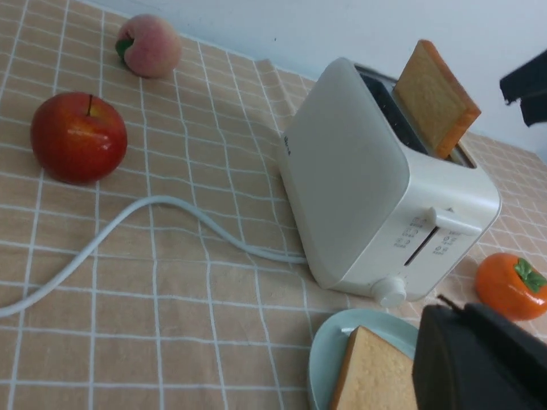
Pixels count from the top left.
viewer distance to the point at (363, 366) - 438mm
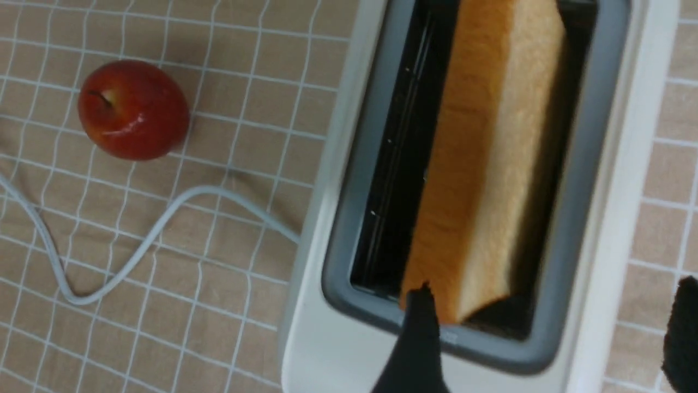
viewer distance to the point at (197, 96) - 433mm
